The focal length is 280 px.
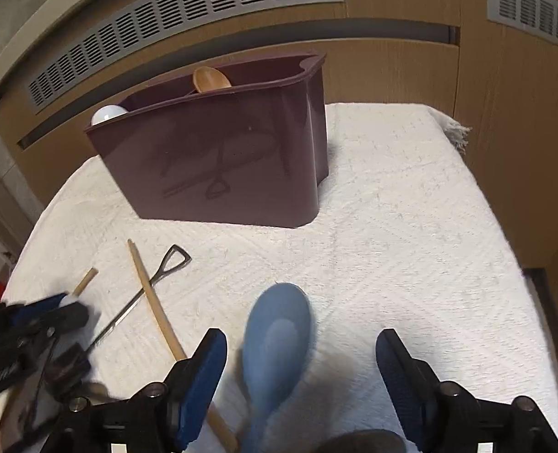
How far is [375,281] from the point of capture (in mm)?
156

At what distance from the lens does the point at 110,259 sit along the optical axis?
22.1cm

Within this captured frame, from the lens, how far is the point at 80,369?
0.14m

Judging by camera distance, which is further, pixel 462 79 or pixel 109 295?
pixel 462 79

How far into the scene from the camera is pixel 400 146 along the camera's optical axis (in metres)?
0.26

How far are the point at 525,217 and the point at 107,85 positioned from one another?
833 mm

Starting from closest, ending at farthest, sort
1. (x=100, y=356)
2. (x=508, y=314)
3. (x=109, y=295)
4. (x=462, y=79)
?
(x=508, y=314), (x=100, y=356), (x=109, y=295), (x=462, y=79)

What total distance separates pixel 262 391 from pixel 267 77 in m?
0.21

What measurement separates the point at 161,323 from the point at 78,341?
0.09m

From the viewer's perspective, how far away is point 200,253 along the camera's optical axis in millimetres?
201

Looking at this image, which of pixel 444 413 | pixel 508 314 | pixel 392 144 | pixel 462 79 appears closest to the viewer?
pixel 444 413

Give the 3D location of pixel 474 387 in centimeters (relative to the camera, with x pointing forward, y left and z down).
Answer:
(9.8, -9.7, 7.8)

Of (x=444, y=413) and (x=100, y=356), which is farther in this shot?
(x=100, y=356)

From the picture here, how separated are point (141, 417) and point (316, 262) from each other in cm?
13.6

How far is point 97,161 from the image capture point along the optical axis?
407 mm

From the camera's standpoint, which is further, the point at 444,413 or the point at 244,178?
the point at 244,178

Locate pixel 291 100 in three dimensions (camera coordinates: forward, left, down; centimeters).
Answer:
(13.7, -0.6, -6.6)

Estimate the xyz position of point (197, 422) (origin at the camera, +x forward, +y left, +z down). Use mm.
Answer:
(72, 28, 61)

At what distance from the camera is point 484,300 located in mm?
130

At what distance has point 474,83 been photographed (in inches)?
11.44

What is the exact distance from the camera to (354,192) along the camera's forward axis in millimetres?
217

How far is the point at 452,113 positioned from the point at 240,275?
376mm

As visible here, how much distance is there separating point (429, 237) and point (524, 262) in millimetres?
635
